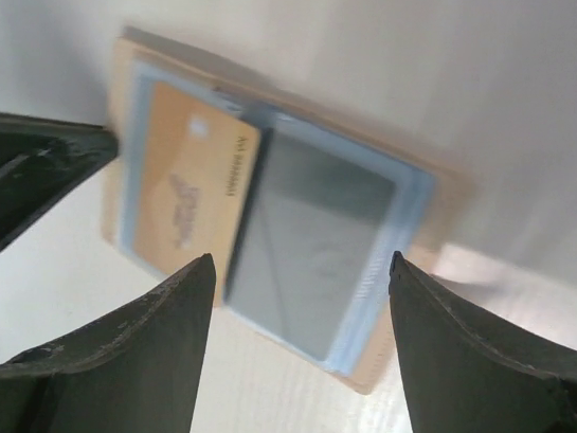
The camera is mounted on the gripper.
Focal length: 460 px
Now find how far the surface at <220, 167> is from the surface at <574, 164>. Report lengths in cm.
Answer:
12.3 centimeters
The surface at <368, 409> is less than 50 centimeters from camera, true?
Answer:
yes
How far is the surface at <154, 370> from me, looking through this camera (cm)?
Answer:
8.9 centimeters
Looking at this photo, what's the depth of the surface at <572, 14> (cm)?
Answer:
12.3 centimeters
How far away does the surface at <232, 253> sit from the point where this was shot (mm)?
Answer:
208 millimeters
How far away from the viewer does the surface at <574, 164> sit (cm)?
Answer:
13.3 centimeters
